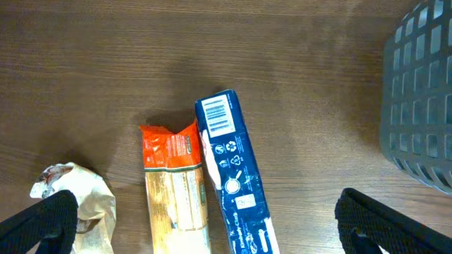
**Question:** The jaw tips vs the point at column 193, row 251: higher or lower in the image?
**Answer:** higher

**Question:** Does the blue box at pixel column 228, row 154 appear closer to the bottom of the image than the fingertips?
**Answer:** no

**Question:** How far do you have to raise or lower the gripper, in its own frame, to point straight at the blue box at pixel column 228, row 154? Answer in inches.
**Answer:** 3.9 down

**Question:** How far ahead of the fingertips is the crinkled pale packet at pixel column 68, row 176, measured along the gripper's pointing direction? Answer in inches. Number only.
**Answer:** 7.5

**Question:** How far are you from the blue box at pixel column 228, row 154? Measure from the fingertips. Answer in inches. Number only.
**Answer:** 8.0

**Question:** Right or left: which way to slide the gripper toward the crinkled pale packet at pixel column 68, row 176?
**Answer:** left

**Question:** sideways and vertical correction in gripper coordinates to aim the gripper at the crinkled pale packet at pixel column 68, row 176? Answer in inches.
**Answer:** 7.6 left, 5.8 down

